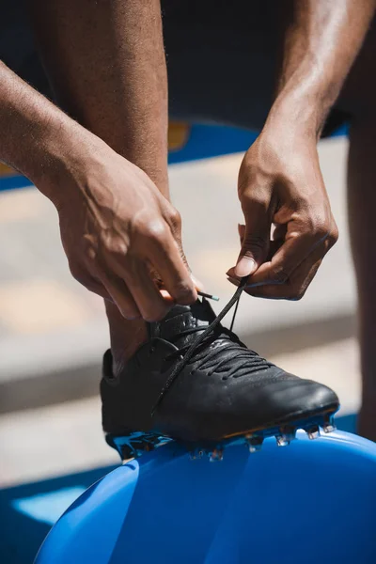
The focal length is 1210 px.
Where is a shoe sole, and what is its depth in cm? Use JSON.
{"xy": [218, 446], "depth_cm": 137.1}
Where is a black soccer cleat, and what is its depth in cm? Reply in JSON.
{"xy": [206, 390], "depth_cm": 138.7}
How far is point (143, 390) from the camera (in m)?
1.44
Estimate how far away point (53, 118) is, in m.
1.31
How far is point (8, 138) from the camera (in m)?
1.34
